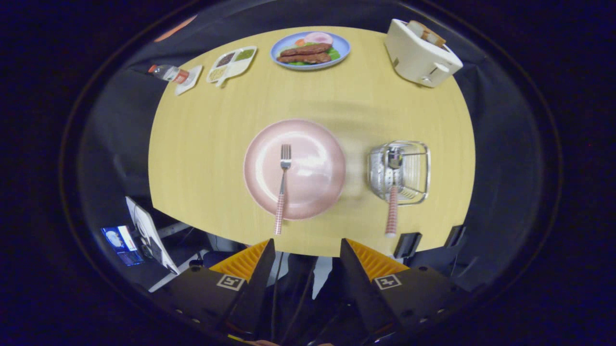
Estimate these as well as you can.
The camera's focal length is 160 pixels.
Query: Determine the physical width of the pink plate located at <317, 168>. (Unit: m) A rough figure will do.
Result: 0.19 meters.
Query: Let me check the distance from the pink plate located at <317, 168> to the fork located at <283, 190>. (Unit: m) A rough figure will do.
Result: 0.08 meters.
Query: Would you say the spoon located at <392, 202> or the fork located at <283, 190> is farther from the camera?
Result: The fork.
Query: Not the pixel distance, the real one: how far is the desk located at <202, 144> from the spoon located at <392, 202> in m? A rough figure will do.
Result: 0.42 meters.
